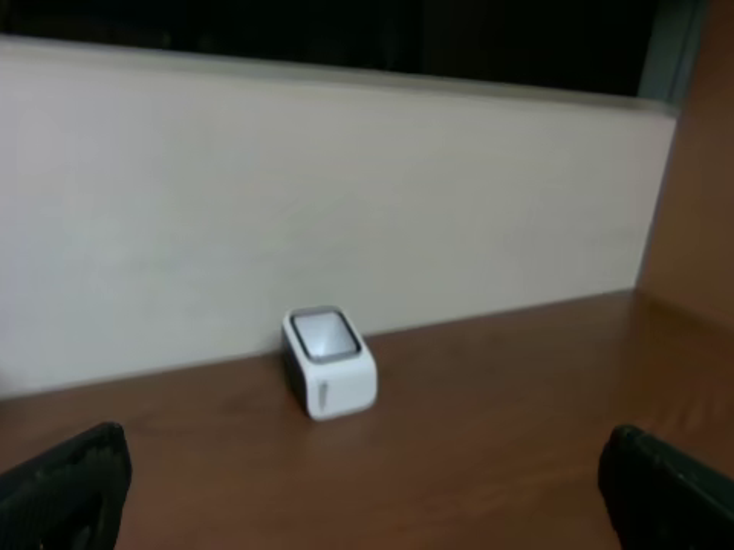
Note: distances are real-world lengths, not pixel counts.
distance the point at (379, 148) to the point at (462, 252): 23.1 cm
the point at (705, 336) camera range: 87.9 cm
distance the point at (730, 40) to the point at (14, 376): 118.8 cm
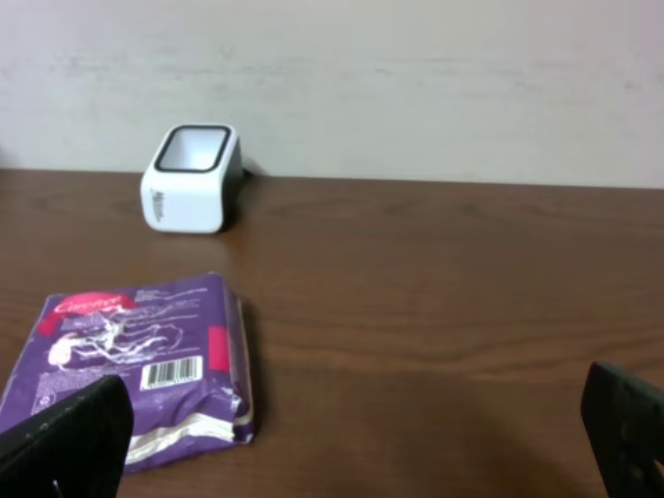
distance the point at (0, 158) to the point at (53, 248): 30.2 cm
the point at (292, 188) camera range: 58.9 cm
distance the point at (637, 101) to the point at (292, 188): 43.0 cm
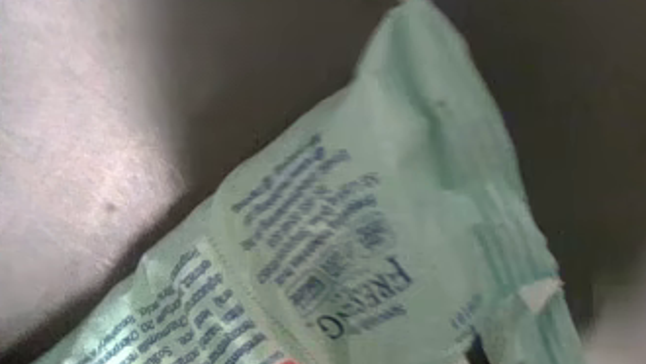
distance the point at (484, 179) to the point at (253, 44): 3.8 cm
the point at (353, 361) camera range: 8.4 cm
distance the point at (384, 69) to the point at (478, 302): 3.4 cm
